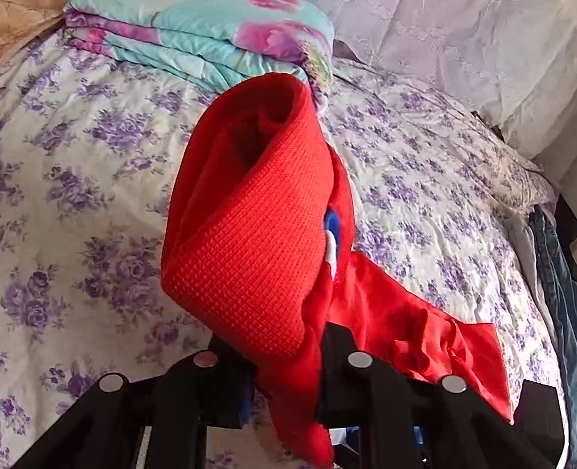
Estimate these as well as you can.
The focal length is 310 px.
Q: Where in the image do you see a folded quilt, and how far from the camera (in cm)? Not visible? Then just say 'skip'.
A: (x=204, y=28), 33.2 cm
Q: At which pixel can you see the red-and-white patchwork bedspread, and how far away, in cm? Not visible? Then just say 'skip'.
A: skip
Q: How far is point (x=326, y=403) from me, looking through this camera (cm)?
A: approximately 6.8 cm
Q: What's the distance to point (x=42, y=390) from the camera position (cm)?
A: approximately 11.9 cm
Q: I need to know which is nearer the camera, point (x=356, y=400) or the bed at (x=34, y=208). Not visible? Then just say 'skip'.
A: point (x=356, y=400)
